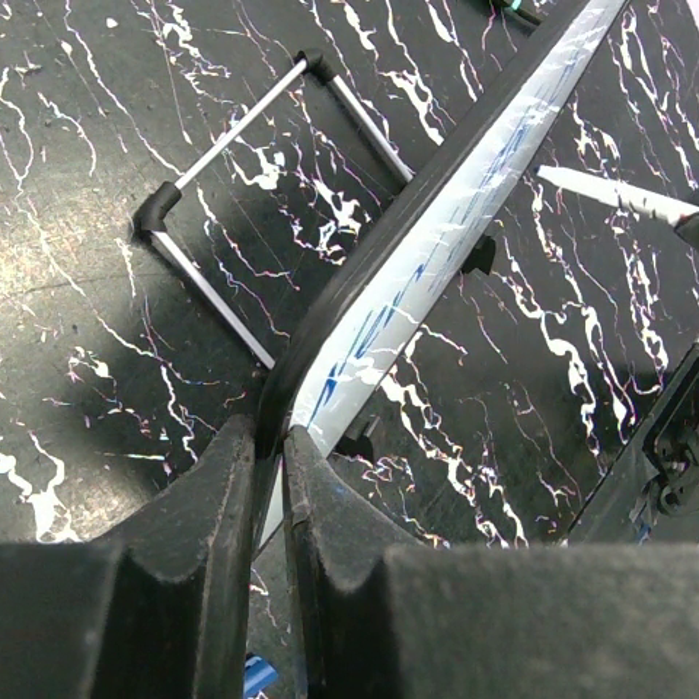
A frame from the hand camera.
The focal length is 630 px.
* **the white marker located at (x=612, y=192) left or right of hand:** right
